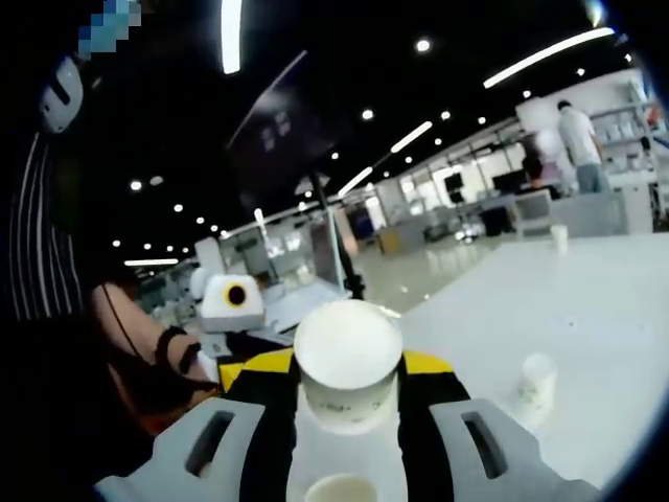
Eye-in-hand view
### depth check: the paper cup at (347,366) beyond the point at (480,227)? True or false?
false

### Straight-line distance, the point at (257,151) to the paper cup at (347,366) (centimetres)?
~77.5 cm

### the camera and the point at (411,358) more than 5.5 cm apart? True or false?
true

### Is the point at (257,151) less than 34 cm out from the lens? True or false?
false

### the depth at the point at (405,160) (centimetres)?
~528.3 cm

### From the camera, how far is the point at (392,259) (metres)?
~5.281 m

